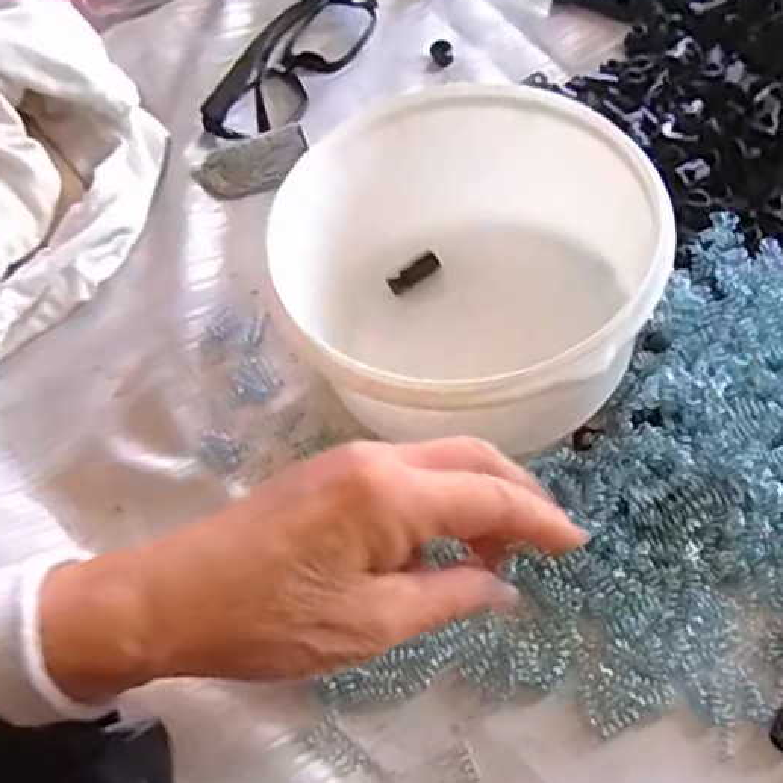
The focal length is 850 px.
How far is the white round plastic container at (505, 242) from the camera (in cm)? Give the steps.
Endpoints: (267, 265), (674, 265)
Real size ≈ 17.4 cm
Size in pixels = 674 − 267 = 407 px
Distance from the camera = focal length × real size / size in pixels = 850 × 17.4 / 407 = 36.3 cm
